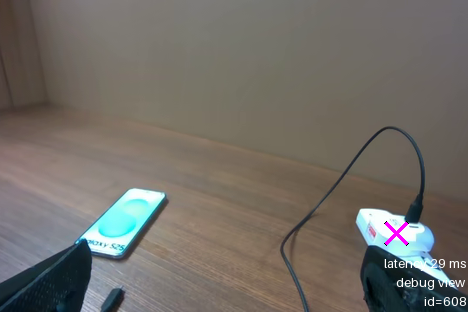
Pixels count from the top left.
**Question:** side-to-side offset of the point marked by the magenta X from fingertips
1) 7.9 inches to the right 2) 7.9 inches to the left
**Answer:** 1)

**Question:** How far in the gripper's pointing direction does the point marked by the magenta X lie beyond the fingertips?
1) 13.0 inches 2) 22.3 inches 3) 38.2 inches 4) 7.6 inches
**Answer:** 4)

